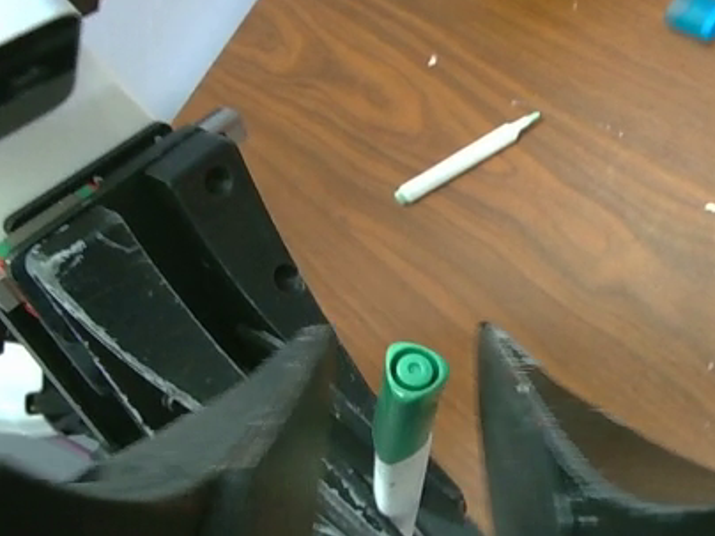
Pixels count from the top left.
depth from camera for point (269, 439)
The camera is 87 millimetres from point (269, 439).

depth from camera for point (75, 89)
The camera is 179 millimetres from point (75, 89).

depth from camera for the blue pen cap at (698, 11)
The camera is 389 millimetres from the blue pen cap at (698, 11).

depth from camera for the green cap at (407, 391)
The camera is 129 millimetres from the green cap at (407, 391).

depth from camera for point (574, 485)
The camera is 65 millimetres from point (574, 485).

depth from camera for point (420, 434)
The camera is 145 millimetres from point (420, 434).

